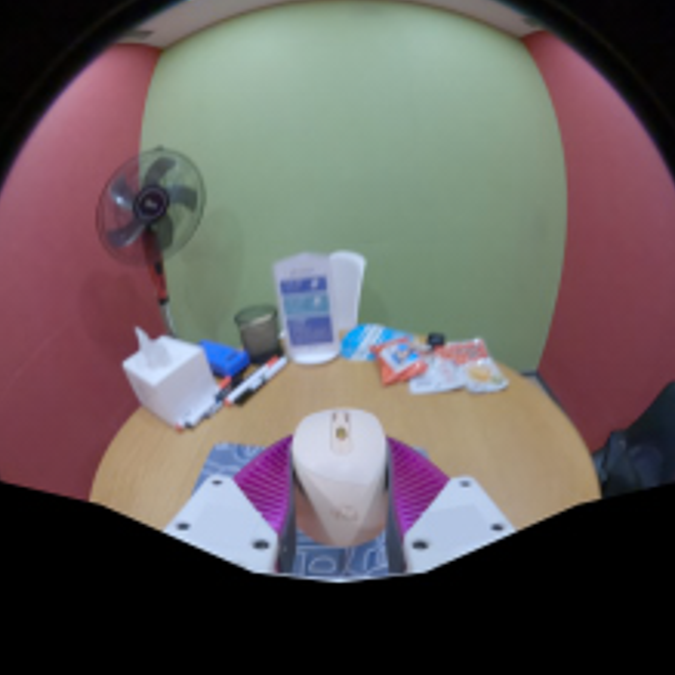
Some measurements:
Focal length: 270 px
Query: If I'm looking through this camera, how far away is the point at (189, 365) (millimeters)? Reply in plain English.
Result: Maybe 390 mm.
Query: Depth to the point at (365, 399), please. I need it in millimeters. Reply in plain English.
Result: Roughly 433 mm from the viewpoint.
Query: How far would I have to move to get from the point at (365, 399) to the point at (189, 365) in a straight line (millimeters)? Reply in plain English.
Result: It's about 294 mm.
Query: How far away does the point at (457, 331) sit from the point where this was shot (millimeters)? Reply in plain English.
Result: The depth is 1362 mm.
